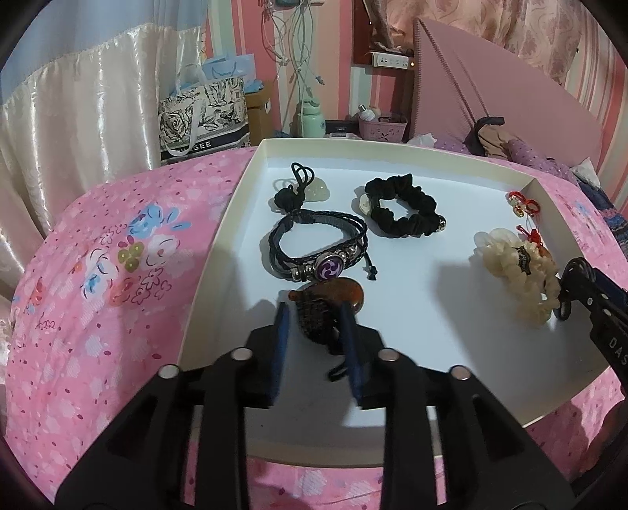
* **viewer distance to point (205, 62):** 62.8 cm
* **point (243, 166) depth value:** 23.9 cm
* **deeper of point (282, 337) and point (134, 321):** point (134, 321)
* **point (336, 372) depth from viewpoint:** 11.9 cm
